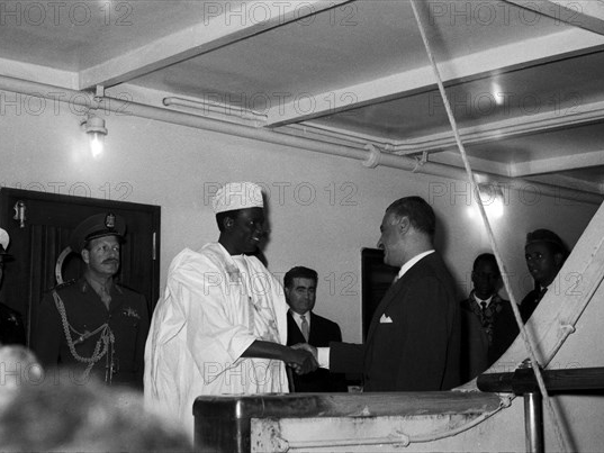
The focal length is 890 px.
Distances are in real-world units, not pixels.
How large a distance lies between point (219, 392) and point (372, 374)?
1.01 m

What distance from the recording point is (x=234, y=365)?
394 cm

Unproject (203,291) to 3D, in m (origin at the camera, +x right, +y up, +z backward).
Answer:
(-0.44, -0.29, -3.99)

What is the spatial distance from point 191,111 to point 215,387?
153 inches

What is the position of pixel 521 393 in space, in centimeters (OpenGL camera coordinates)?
(55, -42, -222)

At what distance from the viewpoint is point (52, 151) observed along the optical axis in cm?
649

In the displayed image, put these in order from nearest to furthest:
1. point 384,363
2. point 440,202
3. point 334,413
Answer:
point 334,413, point 384,363, point 440,202

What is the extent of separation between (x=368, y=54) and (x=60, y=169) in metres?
2.40

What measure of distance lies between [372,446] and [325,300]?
6.56 m

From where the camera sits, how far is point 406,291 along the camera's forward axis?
3.20m

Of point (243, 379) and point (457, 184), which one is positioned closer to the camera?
point (243, 379)

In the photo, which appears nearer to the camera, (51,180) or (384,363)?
(384,363)

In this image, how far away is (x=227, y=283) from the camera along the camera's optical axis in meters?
4.06

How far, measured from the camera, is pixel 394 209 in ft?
11.8

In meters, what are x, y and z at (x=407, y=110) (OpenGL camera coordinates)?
(0.97, 1.07, -8.17)

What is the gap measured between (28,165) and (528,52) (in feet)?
11.9

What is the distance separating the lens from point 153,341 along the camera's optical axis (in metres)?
4.18

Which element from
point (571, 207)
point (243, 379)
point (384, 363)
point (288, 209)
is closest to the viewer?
point (384, 363)

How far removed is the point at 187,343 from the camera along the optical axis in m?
4.06

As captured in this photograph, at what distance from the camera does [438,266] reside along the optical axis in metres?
3.37

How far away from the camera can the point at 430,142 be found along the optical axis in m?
9.06

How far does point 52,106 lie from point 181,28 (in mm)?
1321

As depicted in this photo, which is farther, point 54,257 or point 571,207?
point 571,207
